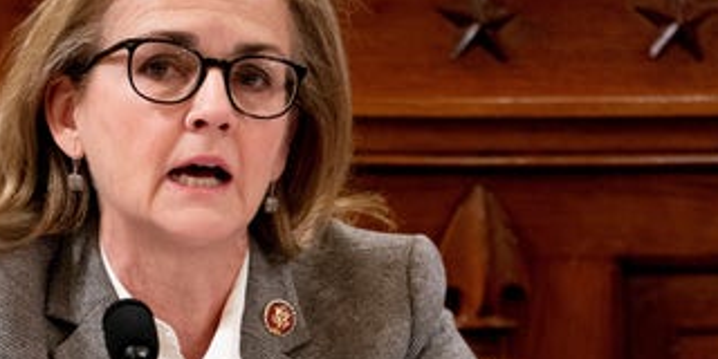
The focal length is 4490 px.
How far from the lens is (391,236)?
486 cm

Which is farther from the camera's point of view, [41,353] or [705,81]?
[705,81]

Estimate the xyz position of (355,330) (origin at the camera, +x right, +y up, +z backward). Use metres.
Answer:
(0.00, -0.16, -4.67)

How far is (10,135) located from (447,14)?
0.78 meters

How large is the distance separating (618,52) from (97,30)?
917 mm

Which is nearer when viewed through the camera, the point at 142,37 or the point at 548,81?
the point at 142,37

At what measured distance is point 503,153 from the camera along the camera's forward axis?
533 centimetres

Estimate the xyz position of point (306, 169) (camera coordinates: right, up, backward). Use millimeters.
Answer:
(-57, 11, -4844)

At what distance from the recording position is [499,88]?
210 inches

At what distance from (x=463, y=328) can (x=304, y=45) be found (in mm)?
617

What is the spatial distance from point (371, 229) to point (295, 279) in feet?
1.72

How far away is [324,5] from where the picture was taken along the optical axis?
479 cm

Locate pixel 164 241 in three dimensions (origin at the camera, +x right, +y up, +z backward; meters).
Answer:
(-0.20, -0.06, -4.55)

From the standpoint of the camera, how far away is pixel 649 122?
17.5 feet

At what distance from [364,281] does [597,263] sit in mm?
622

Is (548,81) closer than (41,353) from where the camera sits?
No

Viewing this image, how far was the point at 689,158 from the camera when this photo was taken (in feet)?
17.4

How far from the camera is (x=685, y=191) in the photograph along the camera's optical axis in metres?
5.33

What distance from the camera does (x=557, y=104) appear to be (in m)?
5.31

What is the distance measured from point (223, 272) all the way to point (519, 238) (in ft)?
2.47

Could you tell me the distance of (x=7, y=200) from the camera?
15.3ft
